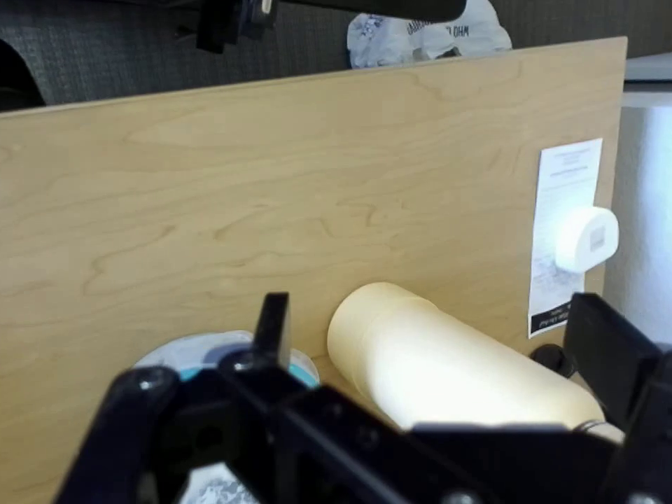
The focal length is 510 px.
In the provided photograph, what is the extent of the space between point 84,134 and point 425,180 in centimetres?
26.9

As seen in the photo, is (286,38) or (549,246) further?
(286,38)

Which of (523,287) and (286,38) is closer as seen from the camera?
(523,287)

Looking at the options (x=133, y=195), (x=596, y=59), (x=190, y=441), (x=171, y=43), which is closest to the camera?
(x=190, y=441)

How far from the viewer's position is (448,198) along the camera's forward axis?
0.466m

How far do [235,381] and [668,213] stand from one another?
0.695 m

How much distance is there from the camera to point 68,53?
37.63 inches

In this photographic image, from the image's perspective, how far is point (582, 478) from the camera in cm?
8.4

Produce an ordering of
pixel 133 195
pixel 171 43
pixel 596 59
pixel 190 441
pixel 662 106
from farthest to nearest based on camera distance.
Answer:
pixel 171 43 → pixel 662 106 → pixel 596 59 → pixel 133 195 → pixel 190 441

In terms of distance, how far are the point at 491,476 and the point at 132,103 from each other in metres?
0.308

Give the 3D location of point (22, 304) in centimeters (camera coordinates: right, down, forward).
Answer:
(-19.7, 3.3, 31.9)

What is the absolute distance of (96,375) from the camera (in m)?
0.355

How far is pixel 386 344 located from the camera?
38.2cm

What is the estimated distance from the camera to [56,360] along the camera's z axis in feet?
1.113

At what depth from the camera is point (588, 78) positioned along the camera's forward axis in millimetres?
515

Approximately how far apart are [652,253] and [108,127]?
66.5 cm

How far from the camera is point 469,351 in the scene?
1.142 feet

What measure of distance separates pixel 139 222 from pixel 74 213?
0.129 feet

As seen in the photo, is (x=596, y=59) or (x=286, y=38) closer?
(x=596, y=59)

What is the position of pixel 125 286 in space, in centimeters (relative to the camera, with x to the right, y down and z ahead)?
(-14.4, 2.4, 34.9)

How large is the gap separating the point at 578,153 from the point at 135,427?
544 millimetres

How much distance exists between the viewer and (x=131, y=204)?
33.6cm

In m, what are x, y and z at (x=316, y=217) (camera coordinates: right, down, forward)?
(-0.016, -0.027, 0.405)
